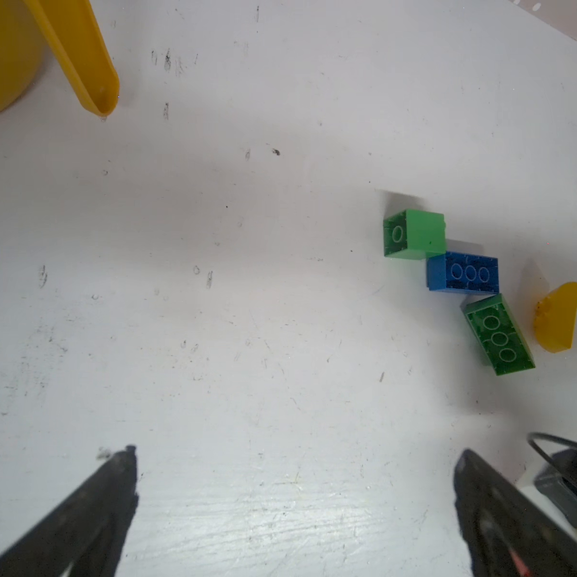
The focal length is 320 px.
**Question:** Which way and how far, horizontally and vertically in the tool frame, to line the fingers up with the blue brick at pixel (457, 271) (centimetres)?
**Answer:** right: 14.5 centimetres / down: 3.4 centimetres

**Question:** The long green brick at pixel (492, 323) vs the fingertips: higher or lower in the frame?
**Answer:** higher

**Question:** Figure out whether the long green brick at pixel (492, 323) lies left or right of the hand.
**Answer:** right

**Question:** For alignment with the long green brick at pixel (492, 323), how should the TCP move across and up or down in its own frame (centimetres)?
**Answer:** right: 18.1 centimetres / down: 7.6 centimetres

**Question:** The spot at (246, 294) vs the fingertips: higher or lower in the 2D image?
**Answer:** higher

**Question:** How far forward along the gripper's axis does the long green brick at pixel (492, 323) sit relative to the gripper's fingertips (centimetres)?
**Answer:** 18.4 centimetres

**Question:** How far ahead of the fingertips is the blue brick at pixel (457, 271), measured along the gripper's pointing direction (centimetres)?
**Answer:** 19.8 centimetres

